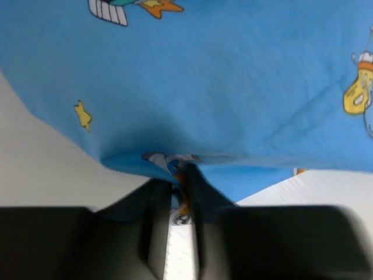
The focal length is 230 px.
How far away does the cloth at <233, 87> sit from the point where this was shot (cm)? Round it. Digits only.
12
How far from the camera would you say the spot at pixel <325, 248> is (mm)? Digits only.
30
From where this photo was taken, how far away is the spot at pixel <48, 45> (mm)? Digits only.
111
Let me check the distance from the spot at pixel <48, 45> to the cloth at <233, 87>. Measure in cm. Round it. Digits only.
9
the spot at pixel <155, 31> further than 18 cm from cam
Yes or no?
No.
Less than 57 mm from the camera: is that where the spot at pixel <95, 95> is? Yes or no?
No.
